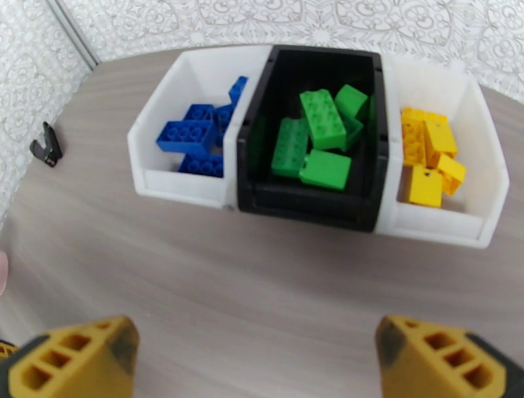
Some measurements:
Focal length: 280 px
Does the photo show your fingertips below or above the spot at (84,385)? above
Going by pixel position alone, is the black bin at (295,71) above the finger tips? yes
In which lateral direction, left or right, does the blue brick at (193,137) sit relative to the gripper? left
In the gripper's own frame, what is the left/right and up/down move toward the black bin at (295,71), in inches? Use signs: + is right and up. [1.5, 3.4]
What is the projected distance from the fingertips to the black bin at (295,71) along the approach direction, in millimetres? 259
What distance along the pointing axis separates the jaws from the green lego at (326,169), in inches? 6.5
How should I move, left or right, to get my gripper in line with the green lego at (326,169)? right
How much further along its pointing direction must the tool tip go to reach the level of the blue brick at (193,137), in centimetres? 21.3
